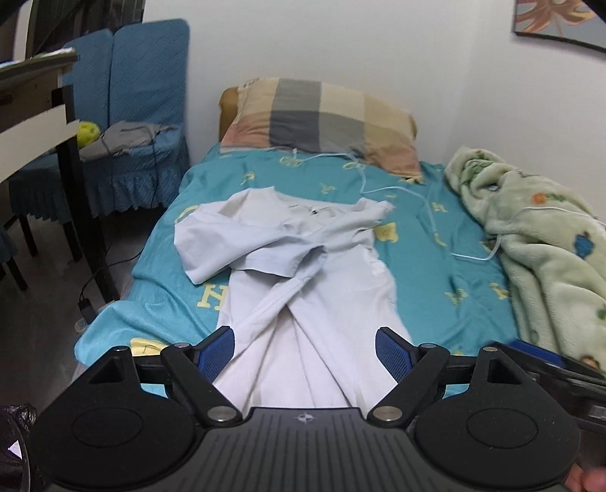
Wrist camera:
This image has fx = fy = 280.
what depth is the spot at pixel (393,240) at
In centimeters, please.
roughly 54.2 centimeters

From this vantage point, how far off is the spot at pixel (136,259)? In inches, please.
roughly 37.4 inches

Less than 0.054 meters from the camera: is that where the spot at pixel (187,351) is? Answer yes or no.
no

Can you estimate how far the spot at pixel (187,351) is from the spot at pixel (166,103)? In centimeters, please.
roughly 127.7 centimeters

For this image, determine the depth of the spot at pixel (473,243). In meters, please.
roughly 0.612 meters

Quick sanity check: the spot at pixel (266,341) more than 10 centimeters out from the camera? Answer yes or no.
yes

